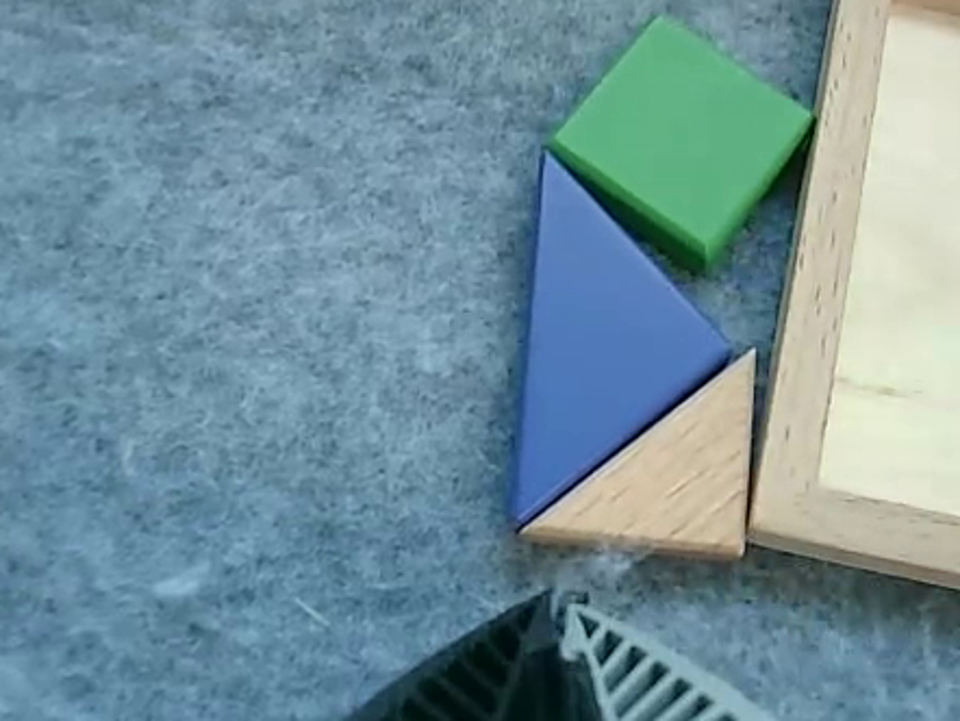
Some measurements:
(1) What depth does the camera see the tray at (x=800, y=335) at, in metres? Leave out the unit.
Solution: 0.157
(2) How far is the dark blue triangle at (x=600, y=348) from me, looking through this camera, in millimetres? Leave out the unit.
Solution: 152
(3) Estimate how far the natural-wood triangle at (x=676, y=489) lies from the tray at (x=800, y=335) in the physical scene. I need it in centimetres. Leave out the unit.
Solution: 3.4
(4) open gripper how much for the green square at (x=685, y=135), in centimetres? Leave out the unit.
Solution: 3.2
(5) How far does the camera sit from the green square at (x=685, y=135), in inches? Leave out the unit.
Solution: 6.3
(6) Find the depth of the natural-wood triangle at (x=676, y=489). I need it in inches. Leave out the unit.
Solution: 5.7
